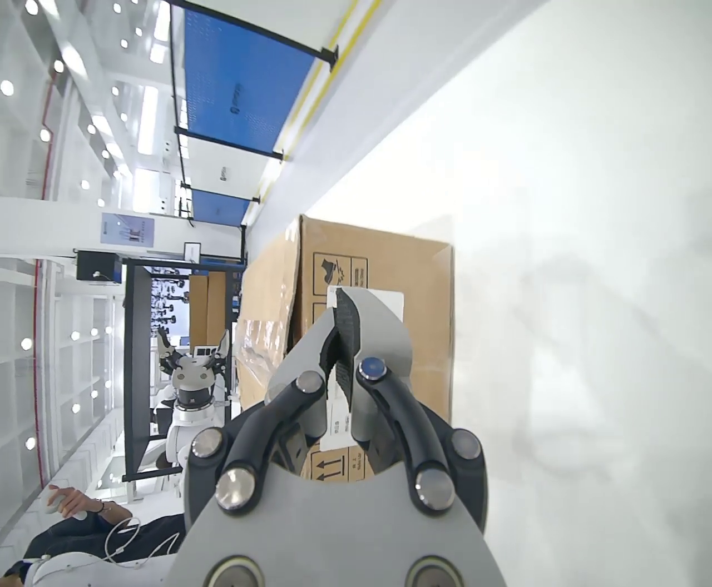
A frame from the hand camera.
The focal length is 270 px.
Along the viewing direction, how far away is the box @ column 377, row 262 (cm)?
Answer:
22.6 cm
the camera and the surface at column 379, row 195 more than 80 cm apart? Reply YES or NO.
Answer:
NO
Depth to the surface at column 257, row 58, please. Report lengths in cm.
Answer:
183.0 cm
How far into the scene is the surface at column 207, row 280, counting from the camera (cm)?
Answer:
99.2 cm
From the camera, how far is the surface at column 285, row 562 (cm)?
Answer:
5.2 cm
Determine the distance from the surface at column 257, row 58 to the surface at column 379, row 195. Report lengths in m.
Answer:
2.225 m
